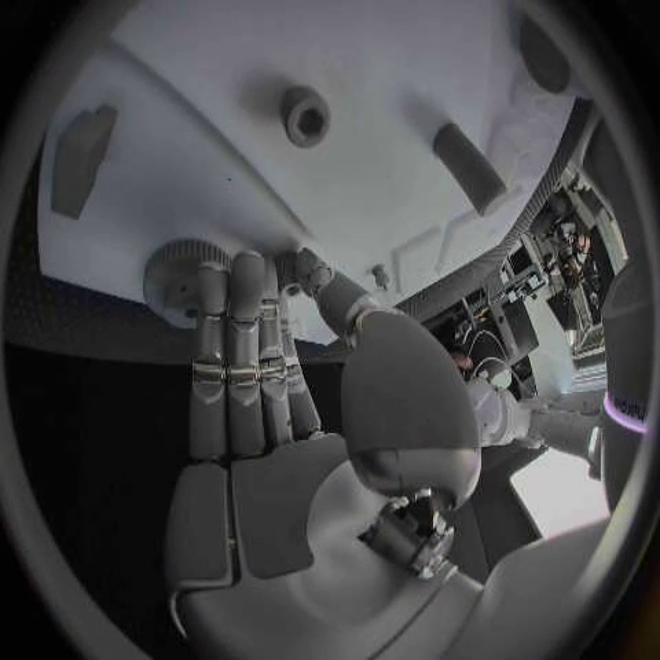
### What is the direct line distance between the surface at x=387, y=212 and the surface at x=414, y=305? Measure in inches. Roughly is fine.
13 in

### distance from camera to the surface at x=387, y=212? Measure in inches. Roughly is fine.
4 in

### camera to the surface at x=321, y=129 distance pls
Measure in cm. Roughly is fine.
4 cm

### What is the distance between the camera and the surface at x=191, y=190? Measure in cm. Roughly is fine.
6 cm

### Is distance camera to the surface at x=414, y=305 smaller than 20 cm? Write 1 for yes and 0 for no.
0

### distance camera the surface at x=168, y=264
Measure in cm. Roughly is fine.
7 cm

